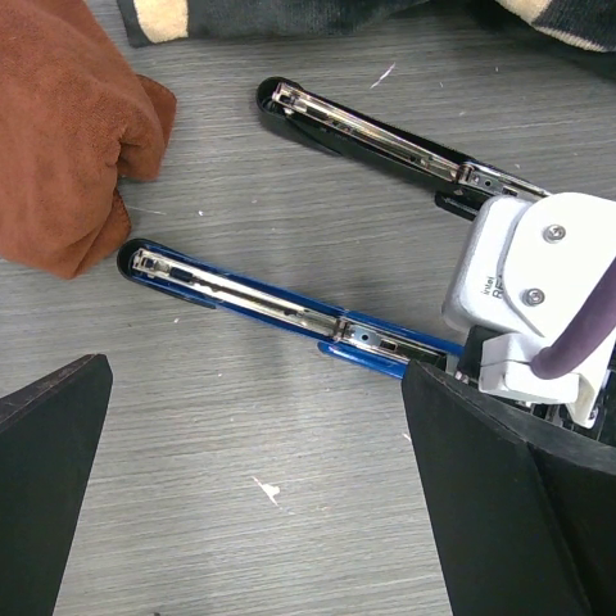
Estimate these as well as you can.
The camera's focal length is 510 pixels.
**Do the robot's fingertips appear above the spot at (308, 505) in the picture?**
yes

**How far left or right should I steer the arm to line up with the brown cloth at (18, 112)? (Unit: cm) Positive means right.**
-12.0

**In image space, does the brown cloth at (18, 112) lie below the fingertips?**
no

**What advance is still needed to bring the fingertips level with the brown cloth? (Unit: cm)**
15.3

